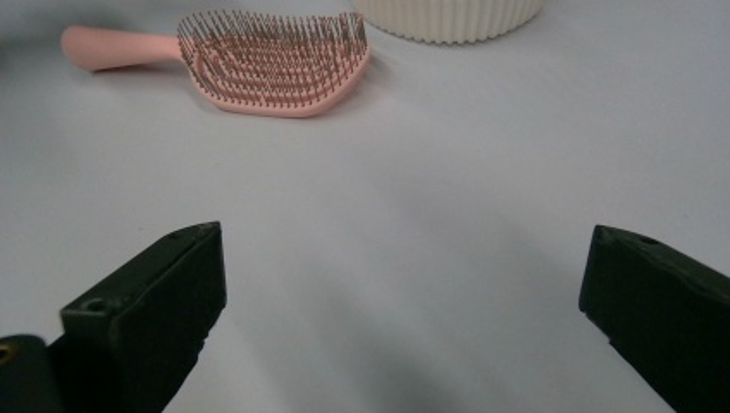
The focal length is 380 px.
1. What's the minimum gripper opening that fits around the brush handle? I need it in cm. Format: JSON
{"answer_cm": 2.3}
2. How far apart, point to point, are the brush handle at (100, 49) and the hairbrush at (274, 64)? I need it in cm. Format: JSON
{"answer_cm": 12.9}
3. What's the camera's distance to the hairbrush? I need it in cm. Format: JSON
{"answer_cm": 23.3}
